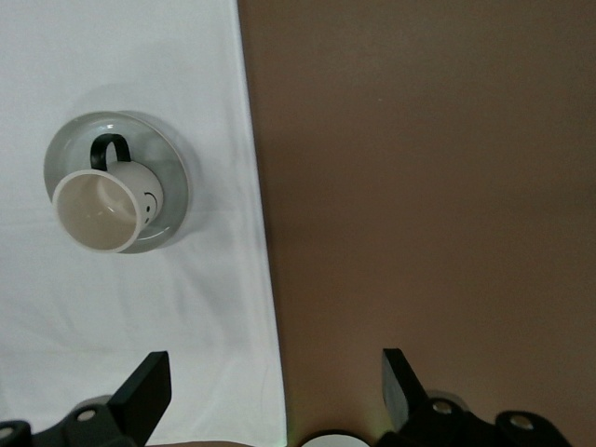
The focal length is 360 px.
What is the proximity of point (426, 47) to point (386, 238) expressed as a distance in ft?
0.762

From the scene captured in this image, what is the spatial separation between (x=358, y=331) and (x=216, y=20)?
0.440 metres

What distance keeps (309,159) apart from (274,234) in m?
0.109

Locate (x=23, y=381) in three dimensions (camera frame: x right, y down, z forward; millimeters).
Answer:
(-448, 253, 578)

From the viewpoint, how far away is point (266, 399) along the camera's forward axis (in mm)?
572

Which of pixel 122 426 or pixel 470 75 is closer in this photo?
pixel 122 426

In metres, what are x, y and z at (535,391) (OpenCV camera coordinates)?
(0.360, 0.255, 0.545)

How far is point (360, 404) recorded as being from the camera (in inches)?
22.38

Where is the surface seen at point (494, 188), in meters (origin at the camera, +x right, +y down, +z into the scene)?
(0.243, -0.046, 0.450)

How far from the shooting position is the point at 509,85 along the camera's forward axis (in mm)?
410

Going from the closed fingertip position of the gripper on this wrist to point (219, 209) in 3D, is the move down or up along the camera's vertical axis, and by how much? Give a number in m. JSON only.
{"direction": "up", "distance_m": 0.079}

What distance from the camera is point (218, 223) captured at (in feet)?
1.569

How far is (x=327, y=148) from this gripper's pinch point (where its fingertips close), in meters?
0.320

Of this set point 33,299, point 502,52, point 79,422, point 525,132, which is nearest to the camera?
point 79,422

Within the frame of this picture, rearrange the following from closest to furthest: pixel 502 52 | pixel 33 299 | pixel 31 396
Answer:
pixel 502 52 → pixel 33 299 → pixel 31 396

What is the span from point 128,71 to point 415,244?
0.415 m

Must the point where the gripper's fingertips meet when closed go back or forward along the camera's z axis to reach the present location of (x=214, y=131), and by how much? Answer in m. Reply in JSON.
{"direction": "forward", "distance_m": 0.274}

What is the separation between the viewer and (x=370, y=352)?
1.759 ft

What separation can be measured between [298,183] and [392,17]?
214 mm

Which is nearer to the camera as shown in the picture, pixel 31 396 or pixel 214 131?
pixel 214 131

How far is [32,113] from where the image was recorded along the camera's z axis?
1.440 ft

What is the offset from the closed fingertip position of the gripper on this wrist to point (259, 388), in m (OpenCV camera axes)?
(-0.054, 0.199, 0.402)

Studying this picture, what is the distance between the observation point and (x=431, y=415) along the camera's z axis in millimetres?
100

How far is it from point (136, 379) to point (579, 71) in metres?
0.517

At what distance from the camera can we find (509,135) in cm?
42.8

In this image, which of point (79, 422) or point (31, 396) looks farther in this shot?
point (31, 396)

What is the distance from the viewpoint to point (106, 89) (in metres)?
0.426
